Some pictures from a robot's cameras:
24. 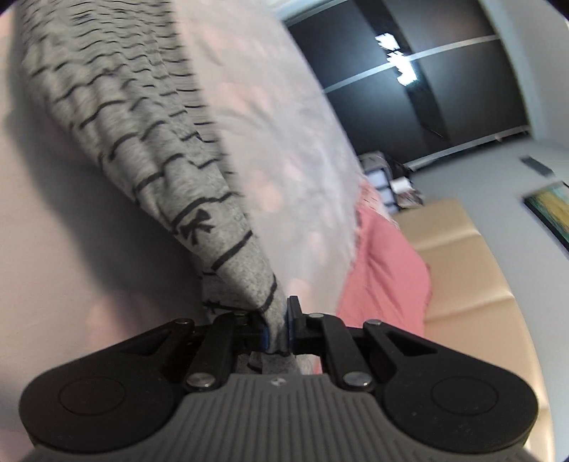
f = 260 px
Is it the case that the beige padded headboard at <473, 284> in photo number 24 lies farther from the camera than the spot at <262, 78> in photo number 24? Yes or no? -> yes
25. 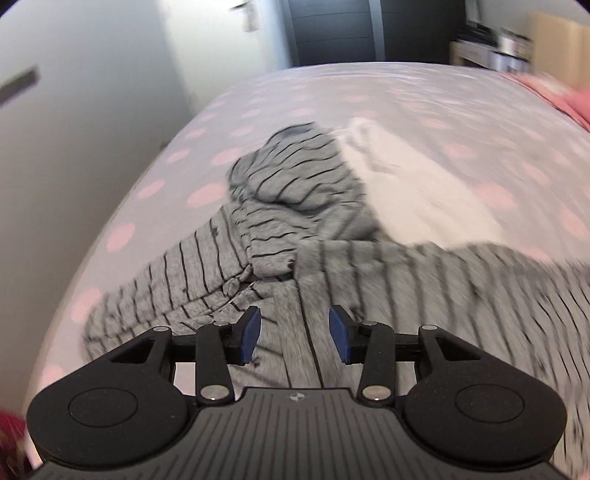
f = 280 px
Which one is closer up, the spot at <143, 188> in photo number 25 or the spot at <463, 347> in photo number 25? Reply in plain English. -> The spot at <463, 347> in photo number 25 sits closer.
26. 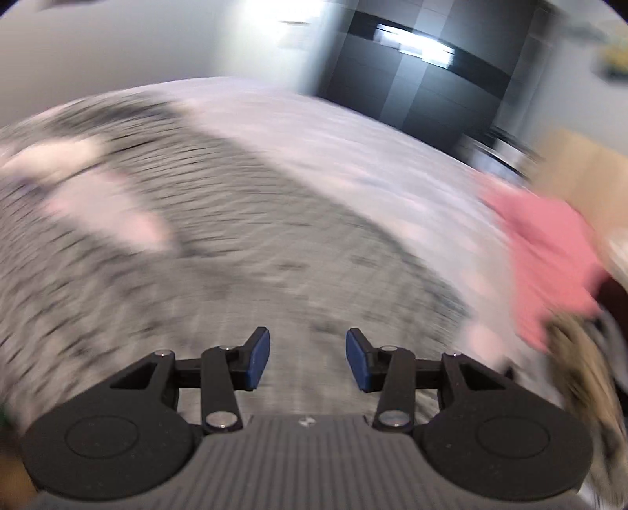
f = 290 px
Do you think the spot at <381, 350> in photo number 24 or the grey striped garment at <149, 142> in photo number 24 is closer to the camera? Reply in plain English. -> The closer one is the spot at <381, 350> in photo number 24.
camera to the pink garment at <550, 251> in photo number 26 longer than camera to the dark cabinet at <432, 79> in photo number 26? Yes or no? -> no
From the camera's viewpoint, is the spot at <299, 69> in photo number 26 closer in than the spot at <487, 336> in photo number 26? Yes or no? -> no
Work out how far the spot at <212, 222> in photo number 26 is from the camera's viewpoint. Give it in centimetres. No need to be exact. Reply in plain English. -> That's 34 centimeters.
